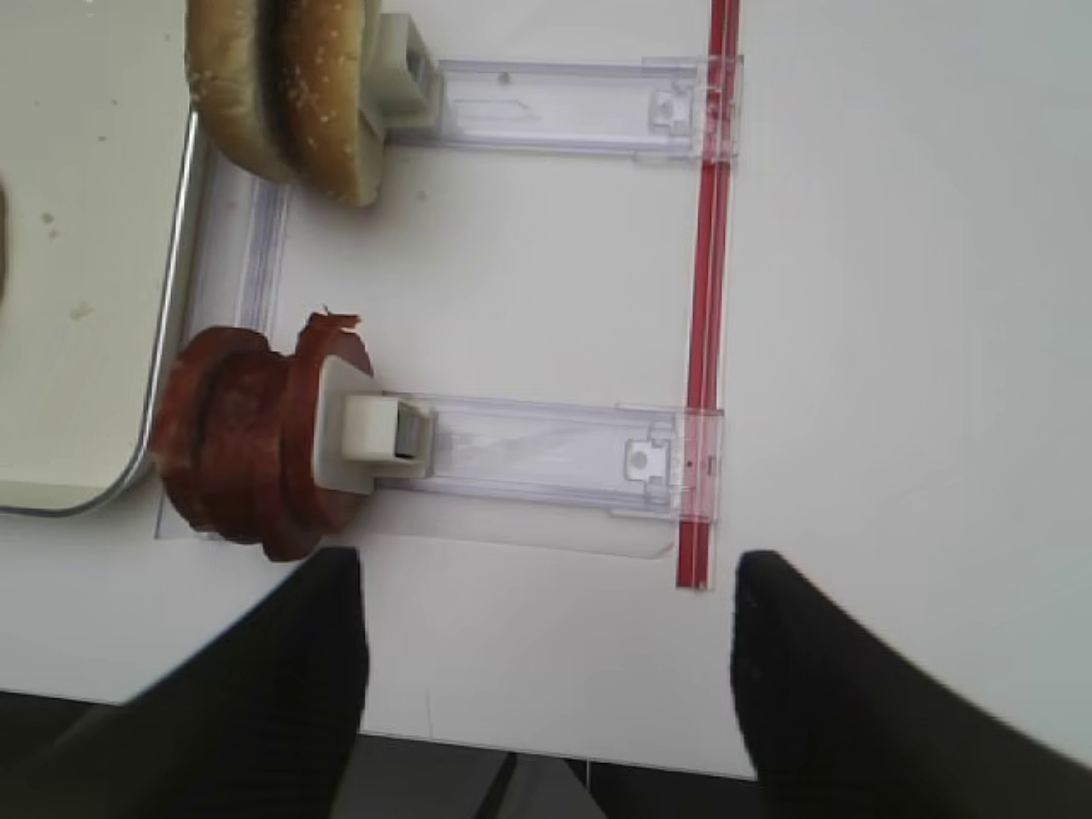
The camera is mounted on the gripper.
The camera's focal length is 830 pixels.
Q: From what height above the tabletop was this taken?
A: Roughly 0.288 m.
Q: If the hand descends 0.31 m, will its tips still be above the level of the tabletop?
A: No.
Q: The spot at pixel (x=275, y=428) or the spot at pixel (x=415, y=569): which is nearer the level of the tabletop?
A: The spot at pixel (x=415, y=569).
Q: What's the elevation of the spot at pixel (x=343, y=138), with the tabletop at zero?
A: Roughly 0.065 m.
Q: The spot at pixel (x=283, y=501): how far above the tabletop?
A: Roughly 0.052 m.
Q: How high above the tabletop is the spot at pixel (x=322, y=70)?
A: Roughly 0.075 m.
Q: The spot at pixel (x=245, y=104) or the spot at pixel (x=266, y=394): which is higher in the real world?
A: The spot at pixel (x=245, y=104).
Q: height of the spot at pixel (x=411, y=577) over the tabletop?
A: Roughly 0.000 m.
